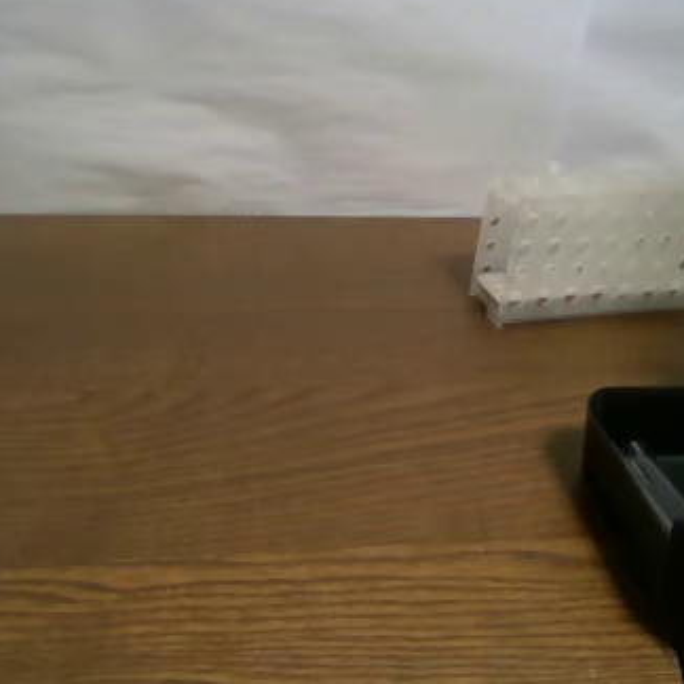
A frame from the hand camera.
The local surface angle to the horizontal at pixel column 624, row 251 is 87 degrees.
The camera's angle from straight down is 56 degrees.
